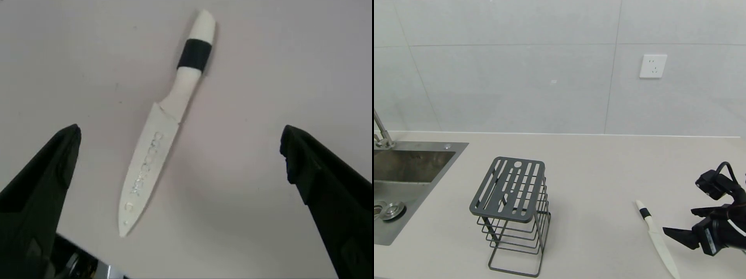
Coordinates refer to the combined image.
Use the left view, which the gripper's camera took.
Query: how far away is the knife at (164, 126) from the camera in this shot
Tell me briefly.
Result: About 0.218 metres from the camera.
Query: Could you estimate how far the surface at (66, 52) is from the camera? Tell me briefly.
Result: Approximately 0.226 metres.
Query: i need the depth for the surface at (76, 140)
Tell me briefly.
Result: Close to 0.112 metres.
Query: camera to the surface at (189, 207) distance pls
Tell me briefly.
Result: About 0.221 metres from the camera.
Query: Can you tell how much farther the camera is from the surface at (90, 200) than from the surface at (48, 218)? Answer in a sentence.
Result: The surface at (90, 200) is 0.136 metres farther back.
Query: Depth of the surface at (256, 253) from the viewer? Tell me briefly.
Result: Around 0.221 metres.
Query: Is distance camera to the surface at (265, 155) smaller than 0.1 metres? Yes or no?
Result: No
